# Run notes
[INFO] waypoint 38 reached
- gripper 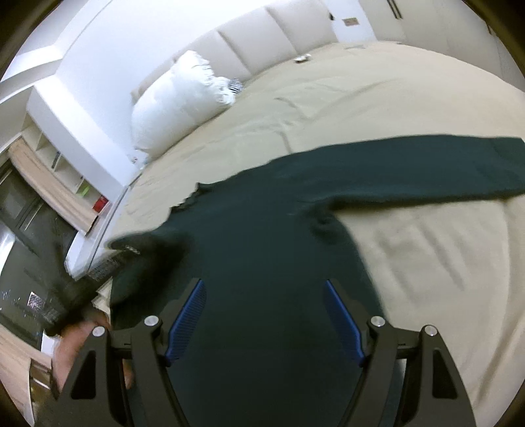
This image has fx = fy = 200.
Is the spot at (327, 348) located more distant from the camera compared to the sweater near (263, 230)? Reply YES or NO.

NO

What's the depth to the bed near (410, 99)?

26.8 cm

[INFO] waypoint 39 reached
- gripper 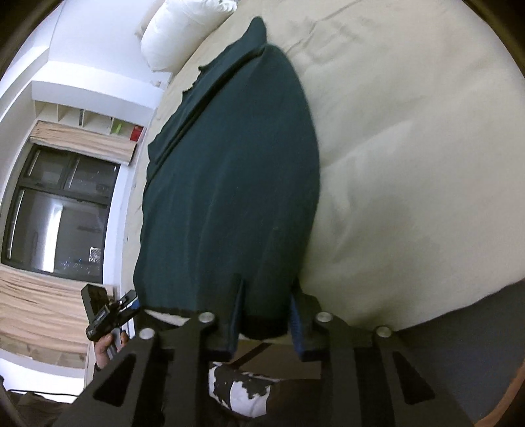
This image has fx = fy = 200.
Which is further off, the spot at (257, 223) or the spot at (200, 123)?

The spot at (200, 123)

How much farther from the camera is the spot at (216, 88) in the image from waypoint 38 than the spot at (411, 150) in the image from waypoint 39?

83.2 cm

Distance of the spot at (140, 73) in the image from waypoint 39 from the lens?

139.7 cm

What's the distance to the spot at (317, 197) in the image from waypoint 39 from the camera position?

12.6 cm

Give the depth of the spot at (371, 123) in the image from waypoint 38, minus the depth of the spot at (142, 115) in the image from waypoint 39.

-136.8 cm

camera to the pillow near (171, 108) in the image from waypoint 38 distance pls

90.2 cm

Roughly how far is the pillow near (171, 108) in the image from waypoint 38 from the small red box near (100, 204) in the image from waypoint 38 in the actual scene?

162.5 cm

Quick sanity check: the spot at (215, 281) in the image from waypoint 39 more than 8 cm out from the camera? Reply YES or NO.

YES

